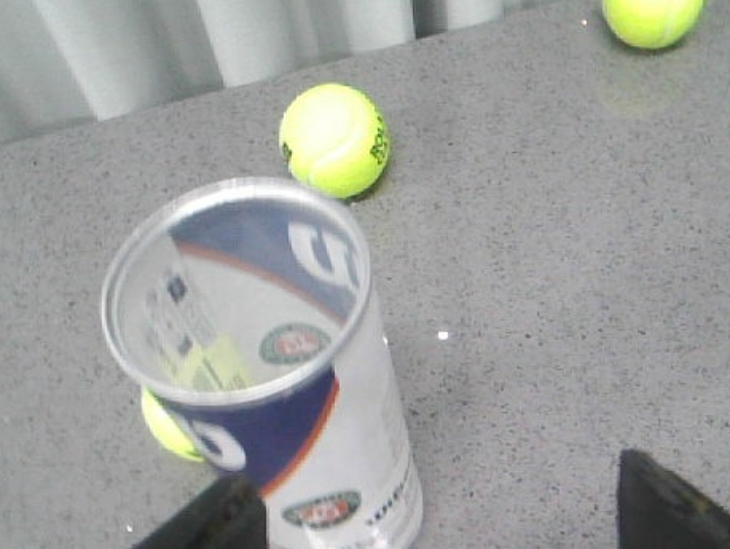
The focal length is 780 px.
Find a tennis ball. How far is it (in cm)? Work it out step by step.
Position in the image: (333, 138)
Edge pixels: (284, 116), (385, 160)
Size in pixels = √((385 - 284)² + (160 - 116)²) = 110 px
Physical size ≈ 6.6 cm
Distance = focal length × physical size / size in pixels = 780 × 6.6 / 110 = 46.8 cm
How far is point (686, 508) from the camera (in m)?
0.097
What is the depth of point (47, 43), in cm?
51.9
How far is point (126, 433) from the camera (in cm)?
43.2
